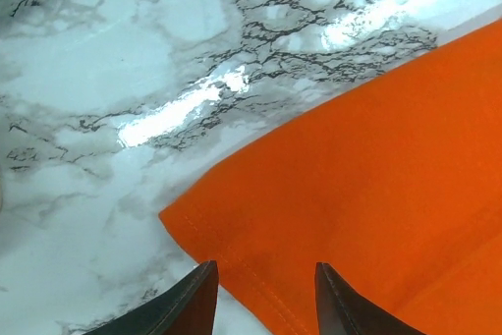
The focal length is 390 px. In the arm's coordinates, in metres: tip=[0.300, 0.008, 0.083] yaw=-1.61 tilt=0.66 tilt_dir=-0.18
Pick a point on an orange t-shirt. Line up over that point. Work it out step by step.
Orange t-shirt: at (438, 183)
Going straight down, the gripper lands at: (258, 233)
Gap right in the image: about 0.102 m
Gap up in the image: about 0.026 m
Image right, in the arm's axes = (cos(yaw), sin(yaw)) = (cos(-1.61), sin(-1.61)) = (-0.039, -0.999)
Image up, in the arm's axes = (-sin(yaw), cos(yaw)) = (0.999, -0.039)
Move = gap right * image right + gap up * image up = 0.102 * (-0.039, -0.999) + 0.026 * (0.999, -0.039) = (0.022, -0.103) m
Goal = tip + move = (0.300, 0.008) + (0.022, -0.103) = (0.322, -0.095) m
Length of the move = sqrt(0.022^2 + (-0.103)^2) = 0.105 m
Lined up to begin with (within 0.02 m)? 0.105 >= 0.02, so no
